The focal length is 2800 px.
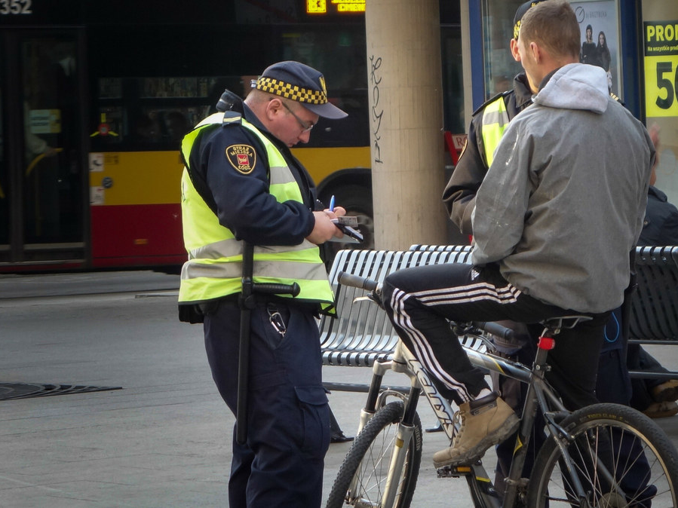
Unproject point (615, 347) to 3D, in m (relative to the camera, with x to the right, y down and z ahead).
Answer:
(0.94, 0.32, 9.51)

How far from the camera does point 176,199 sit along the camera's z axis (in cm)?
3026

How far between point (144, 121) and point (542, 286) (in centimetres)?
2231

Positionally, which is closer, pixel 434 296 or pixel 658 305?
pixel 434 296

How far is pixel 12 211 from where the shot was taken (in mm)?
29660

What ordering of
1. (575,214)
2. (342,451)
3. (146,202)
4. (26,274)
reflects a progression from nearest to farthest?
(575,214) → (342,451) → (146,202) → (26,274)

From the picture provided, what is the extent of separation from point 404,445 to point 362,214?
2302cm

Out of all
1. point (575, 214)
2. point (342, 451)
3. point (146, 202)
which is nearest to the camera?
point (575, 214)

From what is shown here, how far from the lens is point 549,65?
8575mm

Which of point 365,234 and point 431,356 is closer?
point 431,356

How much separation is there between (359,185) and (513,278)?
2331 centimetres

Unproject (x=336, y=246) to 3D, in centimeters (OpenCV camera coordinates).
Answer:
(-3, -8, 3203)

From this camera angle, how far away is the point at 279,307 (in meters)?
8.67

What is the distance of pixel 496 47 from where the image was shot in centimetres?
2406

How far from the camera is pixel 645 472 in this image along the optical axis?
27.5ft

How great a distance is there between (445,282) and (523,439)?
557 millimetres

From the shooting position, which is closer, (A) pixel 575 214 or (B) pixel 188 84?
(A) pixel 575 214

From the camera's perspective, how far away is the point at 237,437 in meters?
8.73

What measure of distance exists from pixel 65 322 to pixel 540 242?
57.8 feet

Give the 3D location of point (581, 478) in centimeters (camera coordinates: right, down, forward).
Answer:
(71, 66, 818)

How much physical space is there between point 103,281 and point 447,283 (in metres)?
26.4

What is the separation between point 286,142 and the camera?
892 centimetres

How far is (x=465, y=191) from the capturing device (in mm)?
9060
